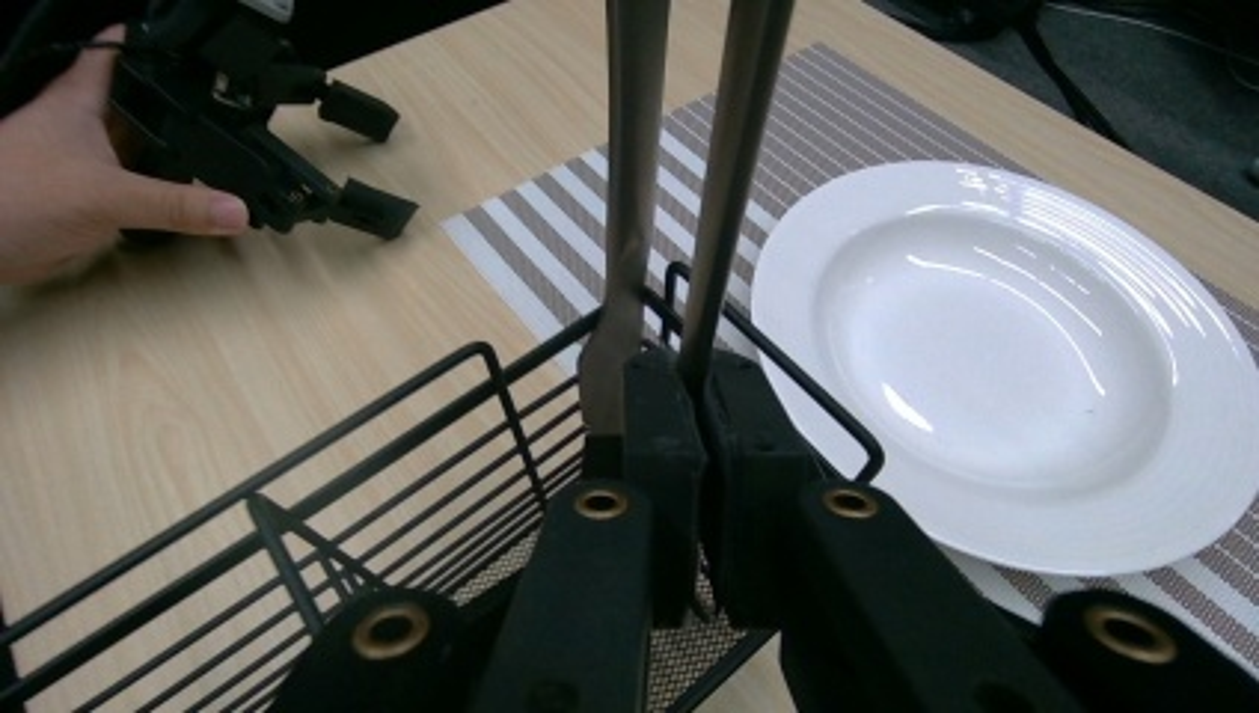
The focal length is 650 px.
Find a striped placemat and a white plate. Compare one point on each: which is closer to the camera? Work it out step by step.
Striped placemat: pixel (850, 126), depth ≈ 40.4 cm
White plate: pixel (1034, 357), depth ≈ 30.1 cm
Depths: 30.1 < 40.4
Answer: white plate
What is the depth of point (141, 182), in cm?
27.7
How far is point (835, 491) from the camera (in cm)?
7.4
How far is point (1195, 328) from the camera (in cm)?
28.1
